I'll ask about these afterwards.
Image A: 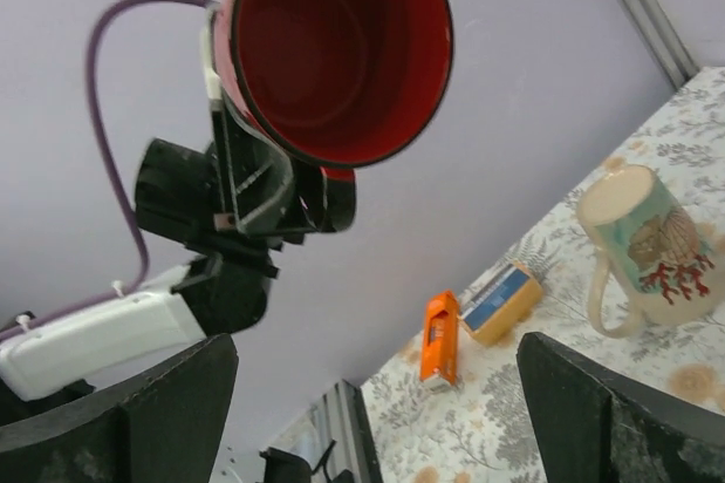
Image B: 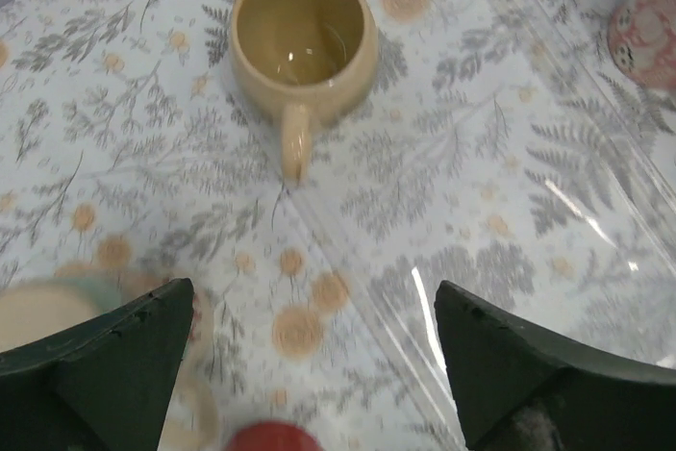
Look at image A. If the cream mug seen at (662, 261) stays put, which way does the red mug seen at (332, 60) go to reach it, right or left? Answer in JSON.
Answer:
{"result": "right"}
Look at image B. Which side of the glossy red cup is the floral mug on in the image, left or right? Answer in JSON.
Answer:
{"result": "right"}
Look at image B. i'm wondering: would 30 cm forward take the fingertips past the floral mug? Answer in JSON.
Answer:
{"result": true}
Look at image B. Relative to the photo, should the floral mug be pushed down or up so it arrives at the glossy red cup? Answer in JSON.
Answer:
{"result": "down"}
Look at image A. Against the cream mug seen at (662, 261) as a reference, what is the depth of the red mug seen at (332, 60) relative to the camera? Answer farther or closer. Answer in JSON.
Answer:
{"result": "closer"}
